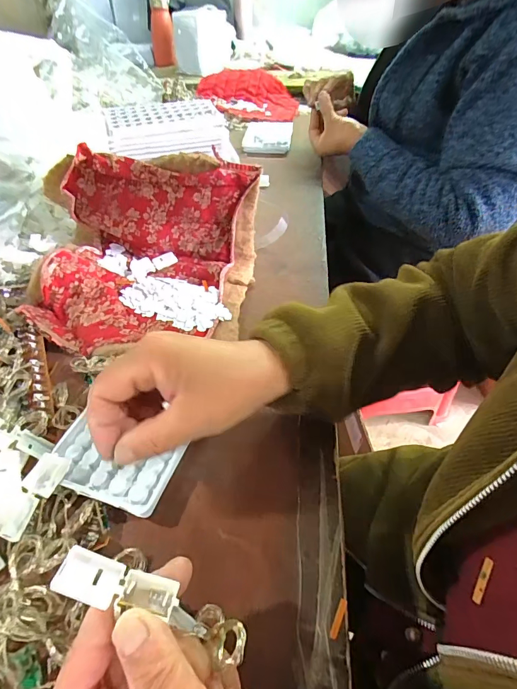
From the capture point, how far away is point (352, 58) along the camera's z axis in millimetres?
1148

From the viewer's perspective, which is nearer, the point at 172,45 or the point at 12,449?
the point at 12,449

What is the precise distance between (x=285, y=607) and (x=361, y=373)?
0.160 m

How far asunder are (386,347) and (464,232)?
1.308 ft

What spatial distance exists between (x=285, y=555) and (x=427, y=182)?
0.559 meters

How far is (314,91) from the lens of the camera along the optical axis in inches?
26.89

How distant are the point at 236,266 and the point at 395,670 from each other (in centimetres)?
40.6

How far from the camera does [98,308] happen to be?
38.7 centimetres

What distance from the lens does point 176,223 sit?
0.441 metres

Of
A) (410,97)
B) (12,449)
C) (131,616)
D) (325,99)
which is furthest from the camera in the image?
(325,99)

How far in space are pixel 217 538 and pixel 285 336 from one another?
0.146 metres

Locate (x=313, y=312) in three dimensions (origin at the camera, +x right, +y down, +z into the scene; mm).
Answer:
(39, -23, 269)

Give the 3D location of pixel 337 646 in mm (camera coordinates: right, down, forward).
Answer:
(46, 176, 221)

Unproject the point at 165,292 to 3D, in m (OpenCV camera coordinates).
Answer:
(-0.104, -0.058, 0.425)

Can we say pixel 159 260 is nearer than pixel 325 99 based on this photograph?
Yes

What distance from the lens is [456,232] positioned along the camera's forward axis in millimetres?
571

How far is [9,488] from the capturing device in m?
0.254

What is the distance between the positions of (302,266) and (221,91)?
719 mm

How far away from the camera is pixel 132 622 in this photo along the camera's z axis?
0.529 ft

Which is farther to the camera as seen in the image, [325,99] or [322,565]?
[325,99]

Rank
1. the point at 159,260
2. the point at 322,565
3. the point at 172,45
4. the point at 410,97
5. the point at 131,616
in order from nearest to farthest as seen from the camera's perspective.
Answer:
the point at 131,616, the point at 322,565, the point at 159,260, the point at 410,97, the point at 172,45

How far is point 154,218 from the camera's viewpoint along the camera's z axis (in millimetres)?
432

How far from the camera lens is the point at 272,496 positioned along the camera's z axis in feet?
0.972
